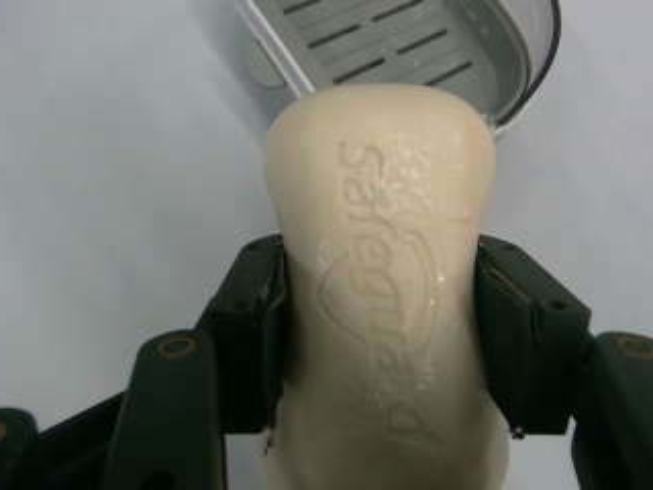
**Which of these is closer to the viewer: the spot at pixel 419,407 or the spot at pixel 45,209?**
The spot at pixel 419,407

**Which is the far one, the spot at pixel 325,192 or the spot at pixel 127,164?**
The spot at pixel 127,164

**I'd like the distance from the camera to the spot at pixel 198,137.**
Approximately 7.8 inches

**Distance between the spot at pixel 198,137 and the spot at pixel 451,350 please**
Approximately 6.1 inches

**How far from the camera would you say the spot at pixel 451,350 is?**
Approximately 3.2 inches

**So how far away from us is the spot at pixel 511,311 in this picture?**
Approximately 3.0 inches

